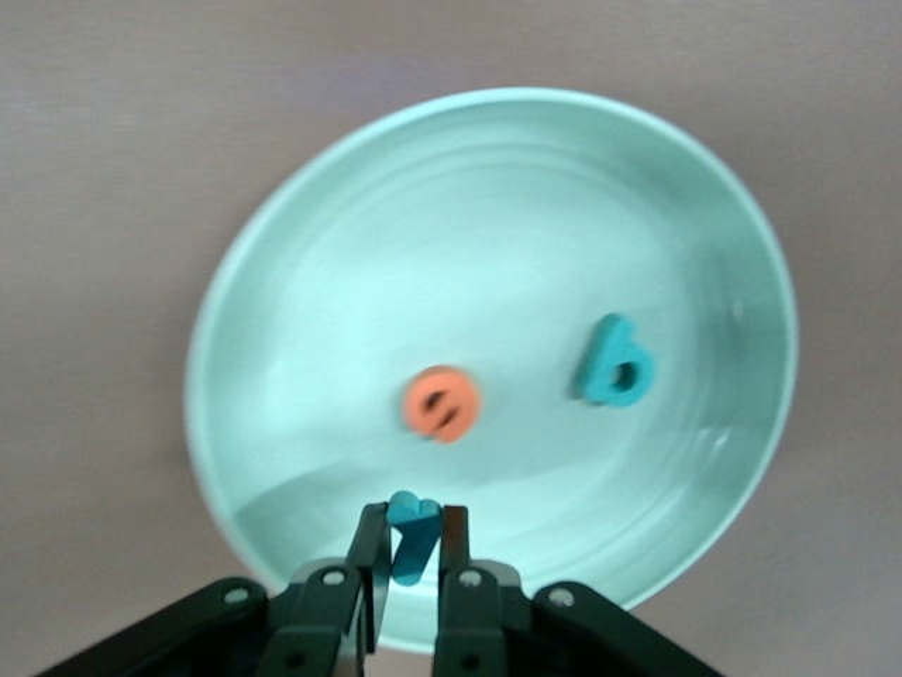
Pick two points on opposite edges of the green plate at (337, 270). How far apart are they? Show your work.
True size ≈ 19.3 cm
Edges: (194, 328), (795, 359)
Size in pixels = √((795 − 194)² + (359 − 328)²) = 602 px
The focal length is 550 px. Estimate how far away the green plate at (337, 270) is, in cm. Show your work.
Distance = focal length × true size / size in pixels = 550 × 19.3 / 602 = 17.6 cm
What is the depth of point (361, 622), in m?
0.119
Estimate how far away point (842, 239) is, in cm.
20.3
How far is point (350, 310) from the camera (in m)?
0.180
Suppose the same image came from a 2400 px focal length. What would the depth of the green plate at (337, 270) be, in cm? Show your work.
Distance = focal length × true size / size in pixels = 2400 × 19.3 / 602 = 76.9 cm
